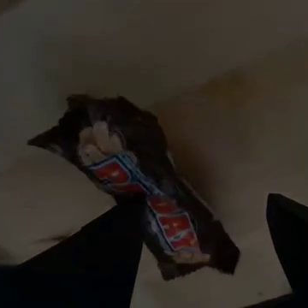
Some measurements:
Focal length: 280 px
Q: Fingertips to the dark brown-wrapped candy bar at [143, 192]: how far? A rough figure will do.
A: I'd put it at 1 inch.
